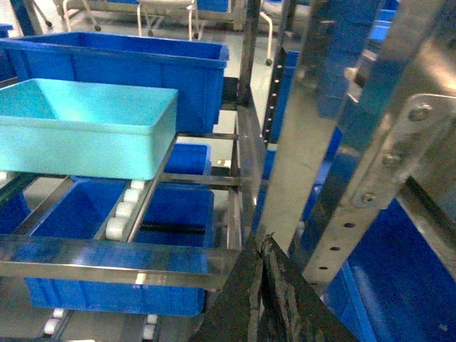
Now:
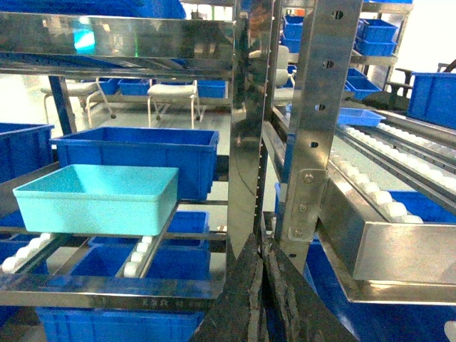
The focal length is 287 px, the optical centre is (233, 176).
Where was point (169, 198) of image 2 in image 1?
[166, 130]
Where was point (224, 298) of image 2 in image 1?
on the gripper
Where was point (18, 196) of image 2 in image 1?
out of view
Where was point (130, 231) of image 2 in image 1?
[116, 172]
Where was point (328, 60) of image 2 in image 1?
out of view
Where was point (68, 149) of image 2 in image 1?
[26, 57]
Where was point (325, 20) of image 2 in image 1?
out of view
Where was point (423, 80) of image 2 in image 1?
out of view
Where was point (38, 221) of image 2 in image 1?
out of view
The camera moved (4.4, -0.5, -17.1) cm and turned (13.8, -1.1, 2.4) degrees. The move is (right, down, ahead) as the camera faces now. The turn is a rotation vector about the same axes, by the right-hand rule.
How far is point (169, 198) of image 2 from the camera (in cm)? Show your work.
In image 1: (166, 130)
Lens distortion: small
With the camera's turn undone = (166, 130) rotated by (-13.8, 1.1, -2.4) degrees = (172, 202)
Parallax in y = 202 − 198 = 4 px, too small to triangulate
Depth ≈ 73.7 cm
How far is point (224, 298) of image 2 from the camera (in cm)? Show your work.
In image 1: it moves with the camera, so can't triangulate
Depth ≈ 6.9 cm
